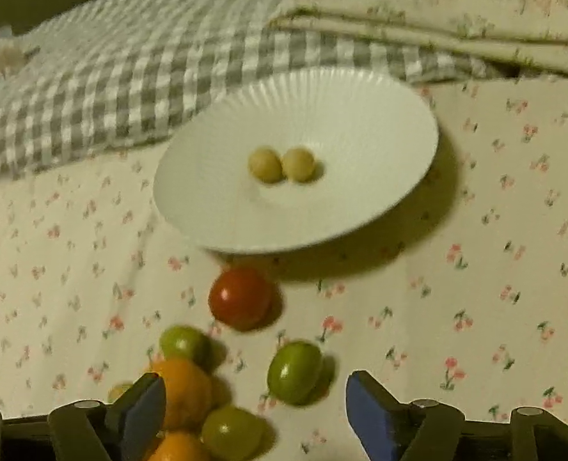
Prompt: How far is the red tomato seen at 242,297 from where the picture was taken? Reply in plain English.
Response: The camera's distance to the red tomato seen at 242,297 comes out to 277 mm.

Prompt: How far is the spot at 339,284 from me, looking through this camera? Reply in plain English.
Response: Along the camera's viewing axis, the spot at 339,284 is 293 mm out.

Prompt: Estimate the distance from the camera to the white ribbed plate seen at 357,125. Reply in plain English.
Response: The white ribbed plate seen at 357,125 has a depth from the camera of 371 mm.

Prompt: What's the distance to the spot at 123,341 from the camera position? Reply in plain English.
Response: The spot at 123,341 lies at roughly 305 mm from the camera.

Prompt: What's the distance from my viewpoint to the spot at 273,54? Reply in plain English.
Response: Measured from the camera, the spot at 273,54 is 440 mm away.

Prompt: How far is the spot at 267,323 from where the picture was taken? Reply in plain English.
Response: The spot at 267,323 is at a depth of 287 mm.

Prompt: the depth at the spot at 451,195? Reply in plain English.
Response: The spot at 451,195 lies at roughly 319 mm from the camera.

